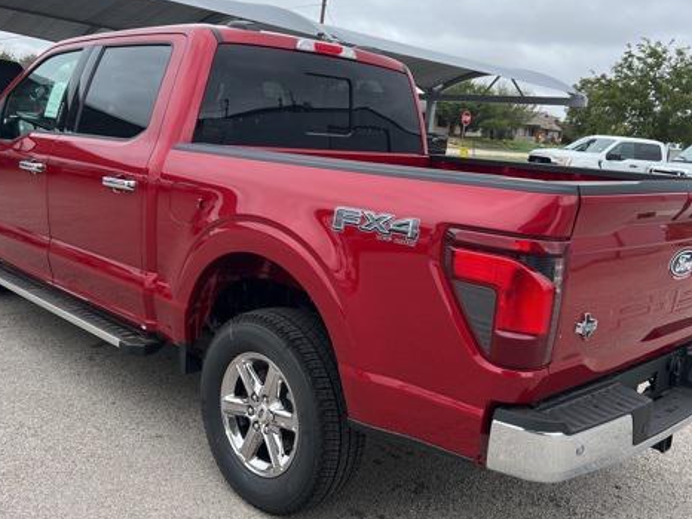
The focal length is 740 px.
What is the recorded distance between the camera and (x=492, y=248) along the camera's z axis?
83.9 inches

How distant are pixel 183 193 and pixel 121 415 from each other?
1287mm

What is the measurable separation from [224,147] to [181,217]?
1.15 ft

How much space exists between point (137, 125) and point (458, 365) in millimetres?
2072

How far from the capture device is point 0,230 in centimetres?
463

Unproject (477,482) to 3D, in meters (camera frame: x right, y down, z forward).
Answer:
(0.59, 1.00, 3.33)

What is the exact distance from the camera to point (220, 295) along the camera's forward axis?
11.0 feet

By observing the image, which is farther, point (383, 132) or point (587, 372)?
point (383, 132)

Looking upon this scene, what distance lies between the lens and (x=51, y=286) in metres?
4.32

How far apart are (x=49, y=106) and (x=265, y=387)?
2356 millimetres

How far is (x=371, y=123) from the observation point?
4.16m

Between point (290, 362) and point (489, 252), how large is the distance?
0.92m

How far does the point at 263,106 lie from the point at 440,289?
1.74 m

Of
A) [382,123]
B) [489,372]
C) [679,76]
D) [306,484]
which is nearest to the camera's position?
[489,372]

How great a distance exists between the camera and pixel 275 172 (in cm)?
279

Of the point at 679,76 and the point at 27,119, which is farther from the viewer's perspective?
the point at 679,76

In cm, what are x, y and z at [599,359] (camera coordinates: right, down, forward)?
(83, 33, 244)

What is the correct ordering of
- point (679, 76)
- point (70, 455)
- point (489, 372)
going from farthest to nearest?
point (679, 76)
point (70, 455)
point (489, 372)

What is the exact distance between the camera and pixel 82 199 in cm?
376

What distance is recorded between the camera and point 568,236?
212 cm

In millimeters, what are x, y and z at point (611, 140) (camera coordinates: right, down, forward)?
(7856, -3544, 22211)

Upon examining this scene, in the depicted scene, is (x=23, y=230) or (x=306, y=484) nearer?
(x=306, y=484)

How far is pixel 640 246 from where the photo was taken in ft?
7.95
